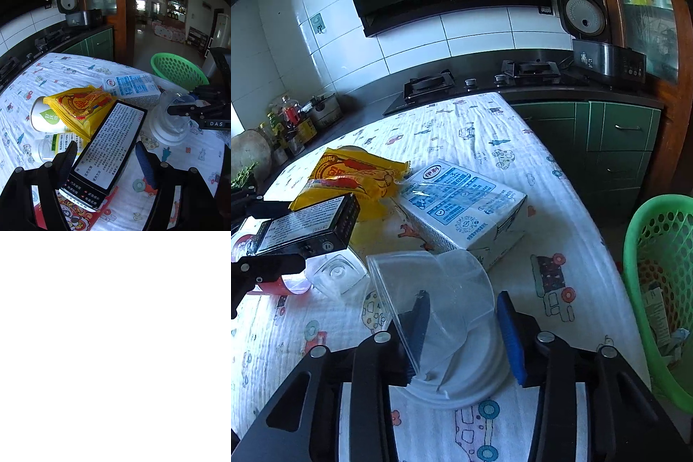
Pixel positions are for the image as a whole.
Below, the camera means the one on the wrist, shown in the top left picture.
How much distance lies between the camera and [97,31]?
70.0 centimetres

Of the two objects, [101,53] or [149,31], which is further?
[149,31]

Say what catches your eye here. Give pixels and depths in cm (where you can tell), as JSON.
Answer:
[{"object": "red packet", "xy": [76, 213]}, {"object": "yellow snack bag", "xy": [79, 106], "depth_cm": 12.3}, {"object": "black box", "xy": [105, 151], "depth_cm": 10.2}]

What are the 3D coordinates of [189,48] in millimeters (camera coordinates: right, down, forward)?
(2495, -2171, 2485)

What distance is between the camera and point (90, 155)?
99mm

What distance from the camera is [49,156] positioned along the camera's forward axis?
0.12 meters

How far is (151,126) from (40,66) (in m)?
0.46

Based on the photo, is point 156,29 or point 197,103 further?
point 156,29

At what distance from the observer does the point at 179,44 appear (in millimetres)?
2537

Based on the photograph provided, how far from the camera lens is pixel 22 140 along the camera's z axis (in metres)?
0.18

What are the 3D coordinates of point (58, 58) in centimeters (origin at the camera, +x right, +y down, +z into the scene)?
(-23.7, -24.2, 37.0)

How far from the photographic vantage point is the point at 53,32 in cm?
60.6

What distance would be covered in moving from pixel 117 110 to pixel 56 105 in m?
0.07

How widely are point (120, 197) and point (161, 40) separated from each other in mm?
3759

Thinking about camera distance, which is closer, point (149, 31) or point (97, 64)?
point (97, 64)

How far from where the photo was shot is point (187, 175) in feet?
0.20

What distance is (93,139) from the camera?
0.11 meters

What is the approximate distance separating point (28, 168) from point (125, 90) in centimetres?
24.8
